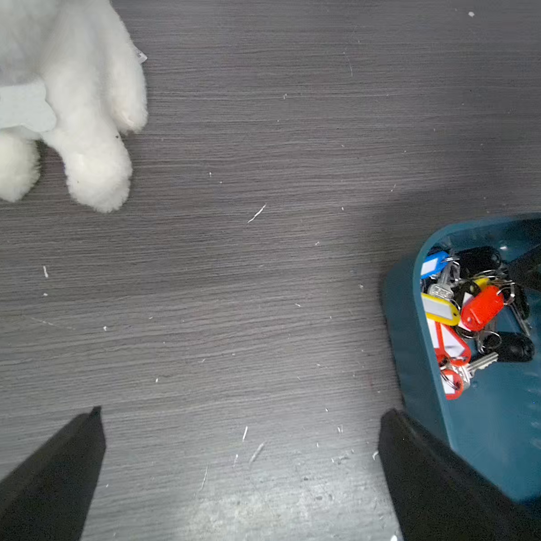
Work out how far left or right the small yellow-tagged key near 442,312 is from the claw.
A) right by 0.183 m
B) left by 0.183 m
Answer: A) right by 0.183 m
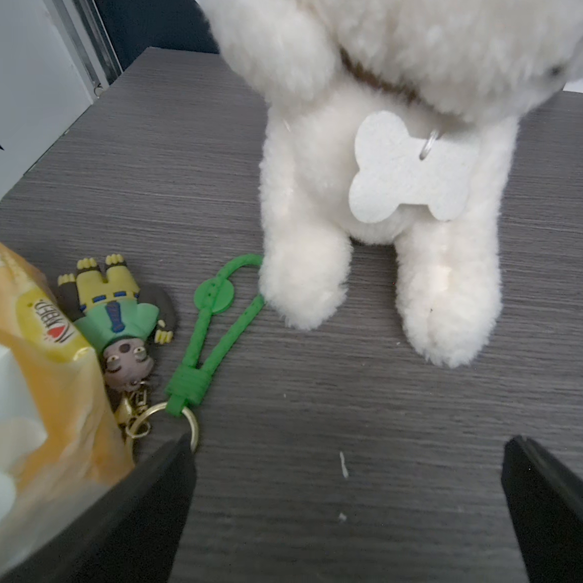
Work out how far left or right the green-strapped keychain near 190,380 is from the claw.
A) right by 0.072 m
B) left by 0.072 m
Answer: B) left by 0.072 m
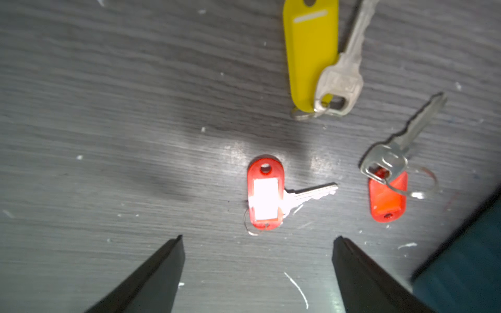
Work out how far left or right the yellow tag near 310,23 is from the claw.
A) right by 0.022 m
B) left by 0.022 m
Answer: A) right by 0.022 m
